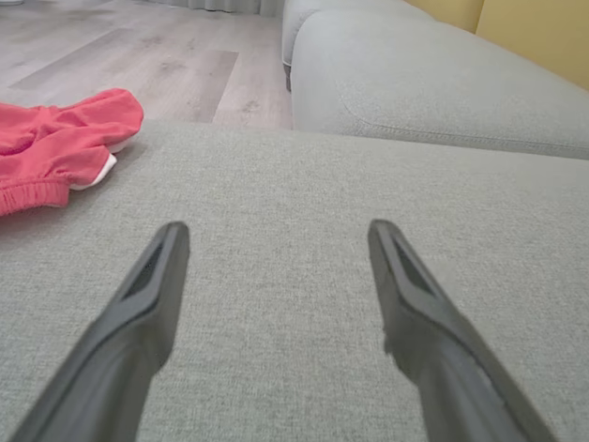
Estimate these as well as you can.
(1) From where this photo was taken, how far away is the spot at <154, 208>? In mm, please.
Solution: 299
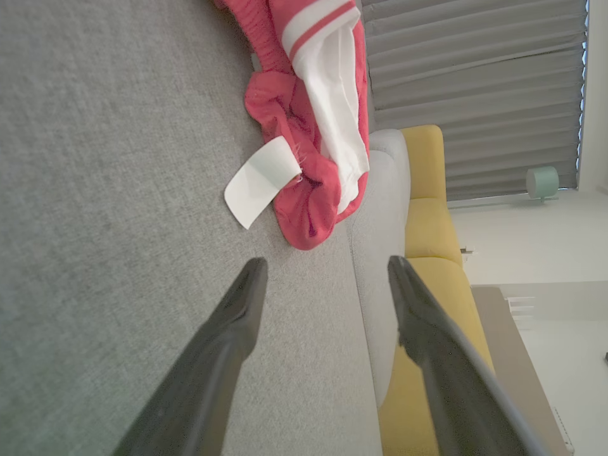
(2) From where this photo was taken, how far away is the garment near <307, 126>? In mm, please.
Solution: 208
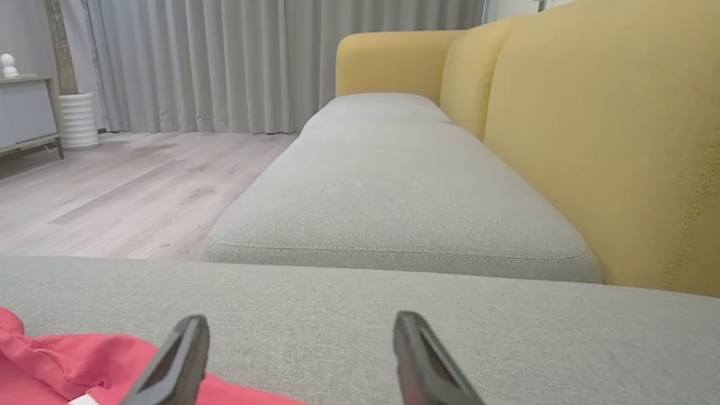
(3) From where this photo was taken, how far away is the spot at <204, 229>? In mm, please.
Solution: 1617
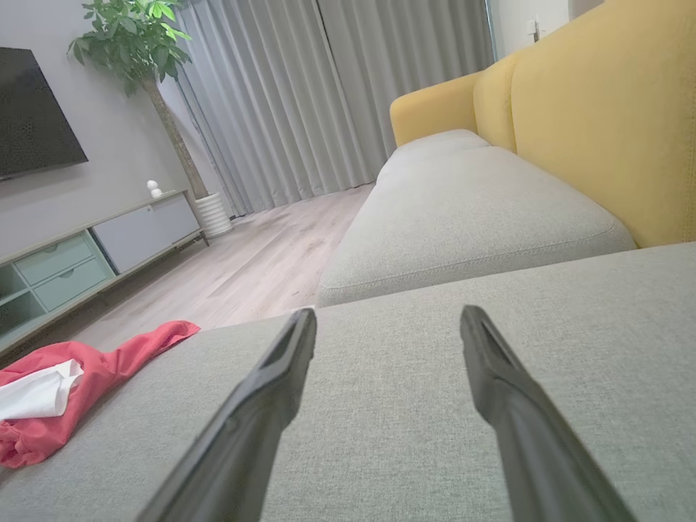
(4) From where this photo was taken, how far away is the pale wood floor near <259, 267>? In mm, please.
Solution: 2119
